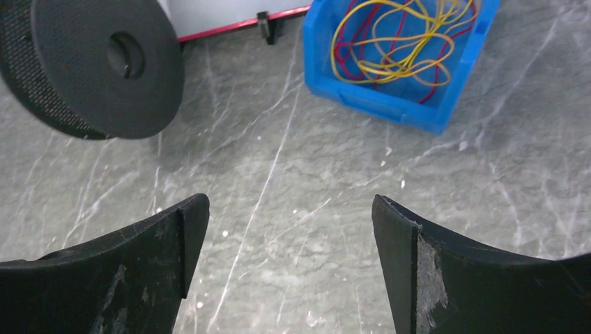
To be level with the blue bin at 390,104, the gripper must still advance 0.158 metres.
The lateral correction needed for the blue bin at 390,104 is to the right.
